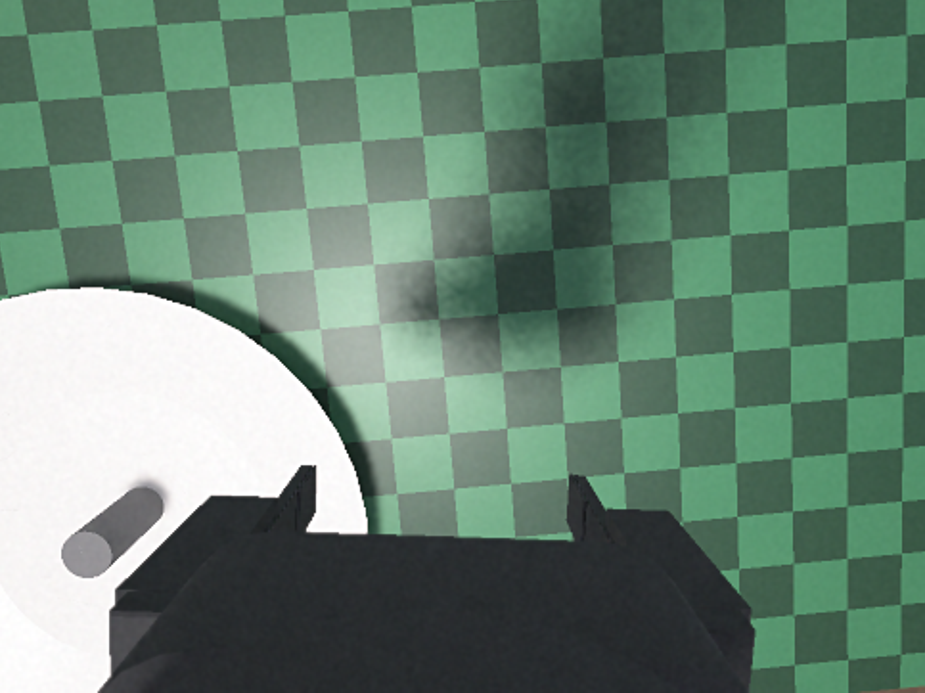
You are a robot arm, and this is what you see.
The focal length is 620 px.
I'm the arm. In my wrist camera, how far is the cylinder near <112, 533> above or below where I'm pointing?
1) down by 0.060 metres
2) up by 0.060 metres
1) down by 0.060 metres
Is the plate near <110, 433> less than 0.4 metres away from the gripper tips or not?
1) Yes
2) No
1) Yes
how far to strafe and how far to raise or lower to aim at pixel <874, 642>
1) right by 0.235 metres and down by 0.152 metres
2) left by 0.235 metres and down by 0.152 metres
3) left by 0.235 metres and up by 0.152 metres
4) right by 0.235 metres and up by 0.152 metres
1) right by 0.235 metres and down by 0.152 metres
